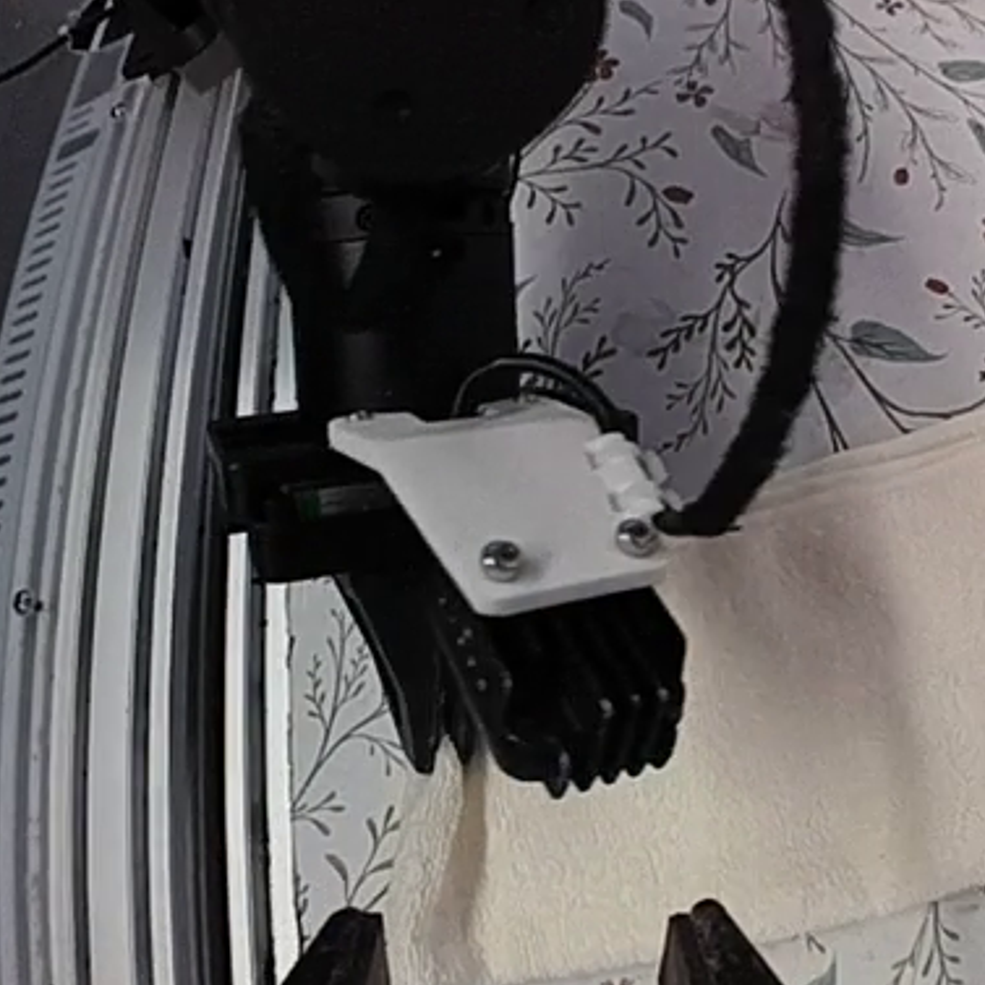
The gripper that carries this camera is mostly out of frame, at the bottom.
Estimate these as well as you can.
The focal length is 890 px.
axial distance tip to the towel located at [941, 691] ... 0.122 m
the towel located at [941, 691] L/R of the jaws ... Right
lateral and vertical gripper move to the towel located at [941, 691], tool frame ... 0.122 m to the right, 0.064 m down
